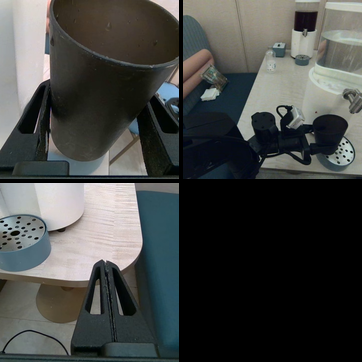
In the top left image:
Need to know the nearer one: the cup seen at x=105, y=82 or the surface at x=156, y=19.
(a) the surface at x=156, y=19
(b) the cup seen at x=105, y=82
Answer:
b
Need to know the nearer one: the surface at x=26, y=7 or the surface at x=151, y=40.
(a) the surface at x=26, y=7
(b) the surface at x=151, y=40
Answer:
b
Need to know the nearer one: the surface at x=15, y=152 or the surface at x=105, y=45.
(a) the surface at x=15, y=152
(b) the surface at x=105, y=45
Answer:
a
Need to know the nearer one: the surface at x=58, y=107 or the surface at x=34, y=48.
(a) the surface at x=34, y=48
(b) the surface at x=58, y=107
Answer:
b
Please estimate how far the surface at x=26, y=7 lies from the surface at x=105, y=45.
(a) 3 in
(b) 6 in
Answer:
a
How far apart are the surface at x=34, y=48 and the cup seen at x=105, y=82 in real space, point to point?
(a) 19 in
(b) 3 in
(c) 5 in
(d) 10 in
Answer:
c
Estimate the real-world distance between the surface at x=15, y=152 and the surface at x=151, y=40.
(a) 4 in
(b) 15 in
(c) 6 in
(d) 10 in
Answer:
a
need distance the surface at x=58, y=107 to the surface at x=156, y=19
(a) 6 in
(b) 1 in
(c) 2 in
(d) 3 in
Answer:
d
